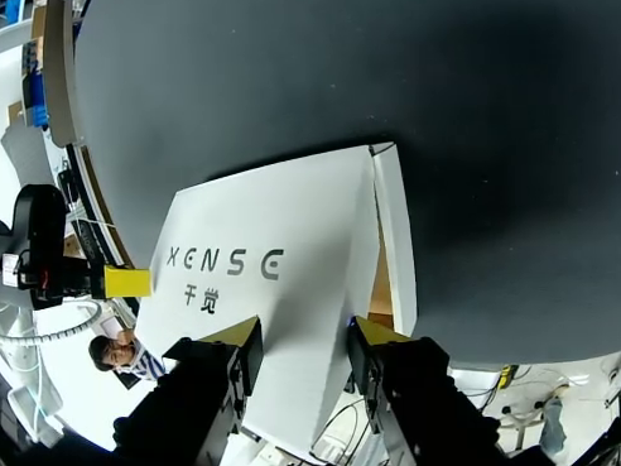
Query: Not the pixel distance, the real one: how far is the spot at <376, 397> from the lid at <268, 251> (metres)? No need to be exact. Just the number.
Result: 0.09
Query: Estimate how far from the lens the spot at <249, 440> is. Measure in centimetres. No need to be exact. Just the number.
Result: 375
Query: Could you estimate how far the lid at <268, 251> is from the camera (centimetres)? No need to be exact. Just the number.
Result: 14
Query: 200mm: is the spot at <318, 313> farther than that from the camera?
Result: Nope
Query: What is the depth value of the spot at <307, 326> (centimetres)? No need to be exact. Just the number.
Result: 11
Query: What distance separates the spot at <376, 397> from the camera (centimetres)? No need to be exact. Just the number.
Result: 7
